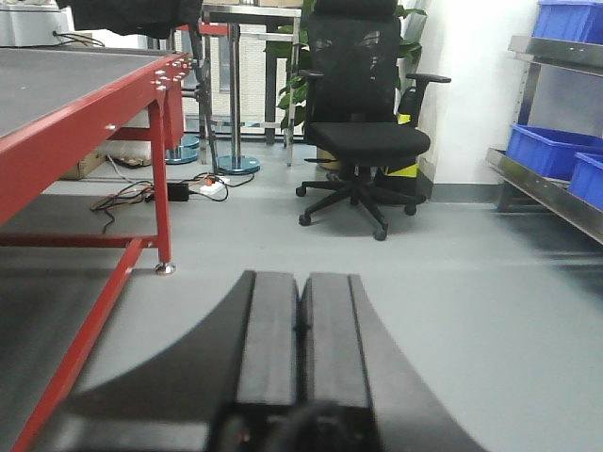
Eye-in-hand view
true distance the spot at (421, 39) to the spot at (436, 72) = 1.1 ft.
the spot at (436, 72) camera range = 8.2 ft.
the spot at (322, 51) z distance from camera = 7.4 ft.
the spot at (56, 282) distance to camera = 5.6 ft.
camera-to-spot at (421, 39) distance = 8.9 ft.
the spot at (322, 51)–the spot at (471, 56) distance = 2.4 ft.
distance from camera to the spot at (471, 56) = 7.6 ft.
